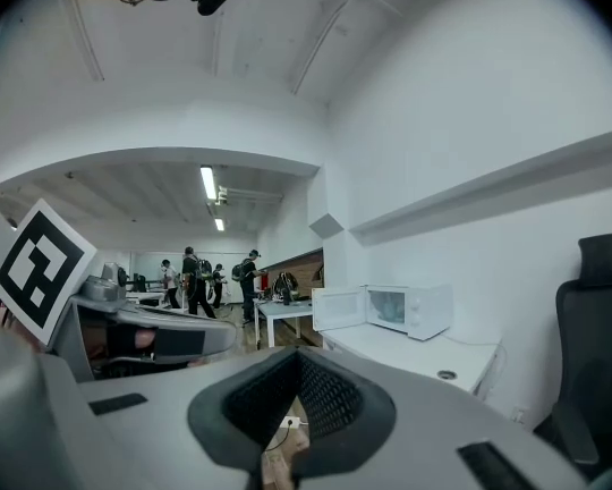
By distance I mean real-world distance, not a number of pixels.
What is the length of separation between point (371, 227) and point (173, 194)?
4596mm

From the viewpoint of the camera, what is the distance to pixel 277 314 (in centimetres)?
156.0

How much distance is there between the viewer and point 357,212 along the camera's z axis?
1.374 m

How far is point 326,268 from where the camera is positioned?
1.724 meters

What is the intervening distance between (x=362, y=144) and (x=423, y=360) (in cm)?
152.5

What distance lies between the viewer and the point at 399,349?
589 mm

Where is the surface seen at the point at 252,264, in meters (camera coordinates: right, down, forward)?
(-1.327, 0.480, 4.070)

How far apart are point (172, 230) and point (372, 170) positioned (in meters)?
6.224

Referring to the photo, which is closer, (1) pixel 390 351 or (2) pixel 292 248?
(1) pixel 390 351

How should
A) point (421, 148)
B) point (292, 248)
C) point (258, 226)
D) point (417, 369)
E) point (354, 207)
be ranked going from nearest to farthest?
point (417, 369) < point (421, 148) < point (354, 207) < point (292, 248) < point (258, 226)

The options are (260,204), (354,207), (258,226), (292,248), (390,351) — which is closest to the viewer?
(390,351)

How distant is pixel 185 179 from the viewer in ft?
10.410

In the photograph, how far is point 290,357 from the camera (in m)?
0.092

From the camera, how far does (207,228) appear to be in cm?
540.8

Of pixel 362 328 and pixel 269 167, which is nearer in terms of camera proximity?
pixel 362 328

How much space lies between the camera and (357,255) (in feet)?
4.844

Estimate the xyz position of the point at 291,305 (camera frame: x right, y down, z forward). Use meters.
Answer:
(-0.169, 0.721, 1.946)

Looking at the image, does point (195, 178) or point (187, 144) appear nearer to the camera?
point (187, 144)

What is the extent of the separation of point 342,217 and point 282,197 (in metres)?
2.378

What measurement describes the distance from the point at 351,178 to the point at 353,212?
0.312 metres

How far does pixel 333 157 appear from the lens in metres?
1.617

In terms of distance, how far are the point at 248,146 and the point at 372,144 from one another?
1.039 m

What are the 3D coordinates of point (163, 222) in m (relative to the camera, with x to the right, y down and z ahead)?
(-4.812, -0.836, 4.815)
